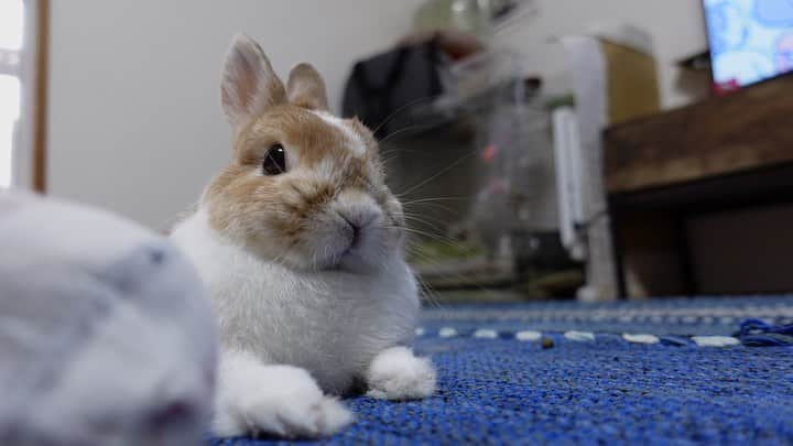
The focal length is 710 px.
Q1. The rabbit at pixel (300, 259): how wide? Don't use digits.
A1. Eleven centimetres.

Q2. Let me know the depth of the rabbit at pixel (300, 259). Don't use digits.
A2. Thirty-eight centimetres.

